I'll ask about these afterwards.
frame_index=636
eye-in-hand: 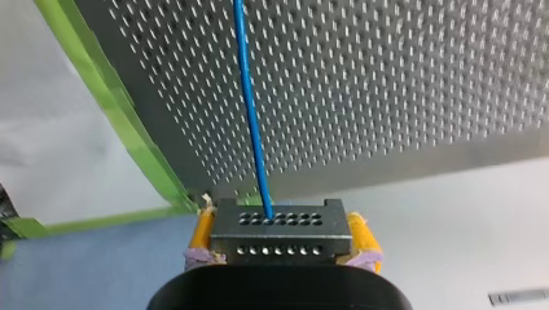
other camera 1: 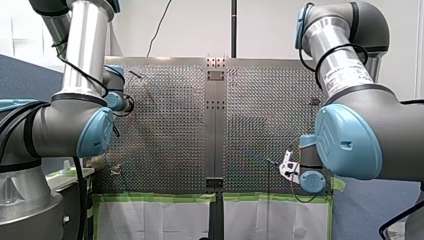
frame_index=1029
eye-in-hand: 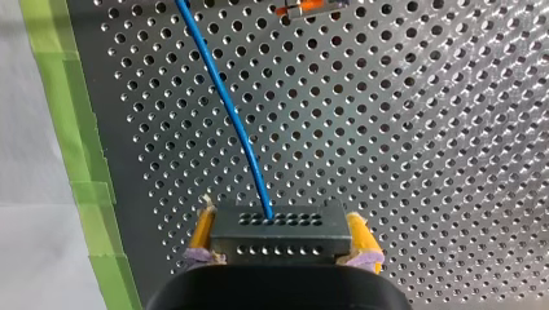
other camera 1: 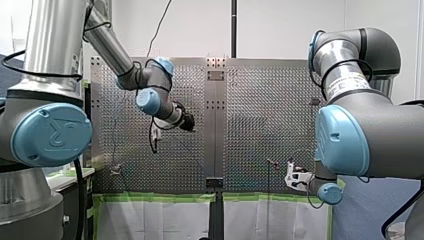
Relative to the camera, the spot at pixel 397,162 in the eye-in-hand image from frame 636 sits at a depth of 0.52 metres.
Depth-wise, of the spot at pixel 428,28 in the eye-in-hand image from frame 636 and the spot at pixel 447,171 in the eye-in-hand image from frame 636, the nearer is the spot at pixel 428,28 in the eye-in-hand image from frame 636.
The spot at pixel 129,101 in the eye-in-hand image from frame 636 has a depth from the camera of 0.46 metres.
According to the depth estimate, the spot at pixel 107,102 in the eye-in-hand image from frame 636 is 0.47 metres from the camera.
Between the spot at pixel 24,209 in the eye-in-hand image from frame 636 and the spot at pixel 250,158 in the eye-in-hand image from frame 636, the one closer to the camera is the spot at pixel 250,158 in the eye-in-hand image from frame 636.
